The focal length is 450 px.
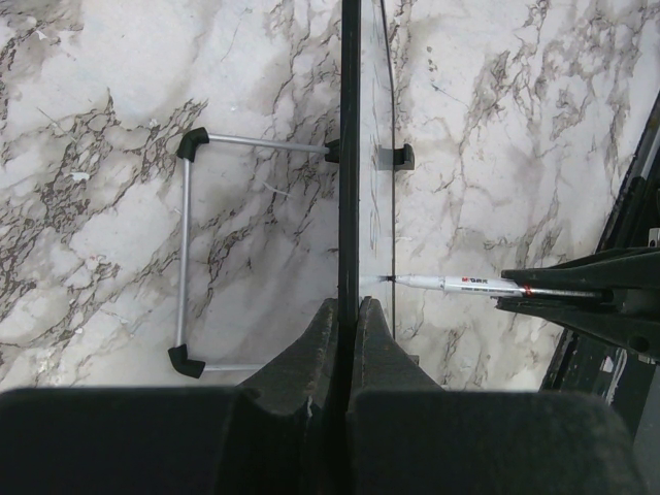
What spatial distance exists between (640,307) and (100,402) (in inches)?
9.45

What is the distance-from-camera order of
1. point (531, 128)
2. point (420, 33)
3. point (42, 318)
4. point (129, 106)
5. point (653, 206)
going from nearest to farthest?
point (42, 318), point (129, 106), point (420, 33), point (531, 128), point (653, 206)

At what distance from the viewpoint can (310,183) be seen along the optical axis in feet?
1.095

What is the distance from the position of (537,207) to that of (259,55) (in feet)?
0.956

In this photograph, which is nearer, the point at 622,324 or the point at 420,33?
the point at 622,324

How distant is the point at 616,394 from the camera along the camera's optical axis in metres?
0.435

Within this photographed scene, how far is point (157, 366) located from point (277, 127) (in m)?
0.180

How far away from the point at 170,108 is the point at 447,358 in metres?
0.279

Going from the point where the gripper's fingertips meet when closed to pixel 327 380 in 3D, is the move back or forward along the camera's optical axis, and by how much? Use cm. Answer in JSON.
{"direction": "back", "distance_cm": 6.5}

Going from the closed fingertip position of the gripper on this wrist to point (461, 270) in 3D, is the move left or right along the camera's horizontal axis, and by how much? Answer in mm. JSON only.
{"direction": "right", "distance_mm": 107}

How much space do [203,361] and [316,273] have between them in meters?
0.095

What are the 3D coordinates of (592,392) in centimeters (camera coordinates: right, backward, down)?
(26.7, -42.6, 14.8)

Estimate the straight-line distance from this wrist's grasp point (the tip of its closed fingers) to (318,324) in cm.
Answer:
3.4

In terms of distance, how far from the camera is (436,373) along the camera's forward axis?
0.358 m

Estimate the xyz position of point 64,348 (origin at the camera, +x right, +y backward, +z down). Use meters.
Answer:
(-0.149, -0.265, 0.057)

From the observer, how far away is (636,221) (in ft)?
1.550

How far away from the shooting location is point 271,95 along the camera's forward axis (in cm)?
33.0

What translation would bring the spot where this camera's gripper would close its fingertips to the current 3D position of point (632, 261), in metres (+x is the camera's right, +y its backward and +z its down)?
(0.140, -0.054, -0.014)

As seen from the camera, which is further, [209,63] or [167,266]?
[209,63]

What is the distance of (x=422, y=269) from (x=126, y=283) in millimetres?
216

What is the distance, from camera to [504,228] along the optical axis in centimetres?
40.5

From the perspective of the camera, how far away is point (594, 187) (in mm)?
463

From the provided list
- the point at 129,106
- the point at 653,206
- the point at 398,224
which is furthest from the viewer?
the point at 653,206

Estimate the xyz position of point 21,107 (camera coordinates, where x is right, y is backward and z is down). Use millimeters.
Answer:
(-176, -272, -80)

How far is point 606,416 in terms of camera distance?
3.2 cm

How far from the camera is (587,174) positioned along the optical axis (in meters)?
0.460

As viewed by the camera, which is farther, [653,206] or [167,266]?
[653,206]
